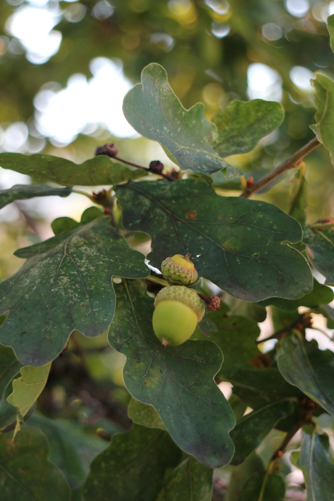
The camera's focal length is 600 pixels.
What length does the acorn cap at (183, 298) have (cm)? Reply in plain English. At full length, the acorn cap at (183, 298) measures close to 1.8 cm.
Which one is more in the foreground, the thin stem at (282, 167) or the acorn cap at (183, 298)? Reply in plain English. For the thin stem at (282, 167) versus the acorn cap at (183, 298), closer to the camera is the acorn cap.
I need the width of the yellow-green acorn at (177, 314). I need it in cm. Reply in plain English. The physical width of the yellow-green acorn at (177, 314) comes out to 1.8 cm.
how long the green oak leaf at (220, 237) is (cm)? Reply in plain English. Judging from the image, the green oak leaf at (220, 237) is about 9.0 cm long.
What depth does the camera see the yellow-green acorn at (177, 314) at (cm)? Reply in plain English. By my estimate, the yellow-green acorn at (177, 314) is 21.8 cm from the camera.
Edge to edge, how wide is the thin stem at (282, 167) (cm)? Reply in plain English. The width across the thin stem at (282, 167) works out to 0.4 cm.
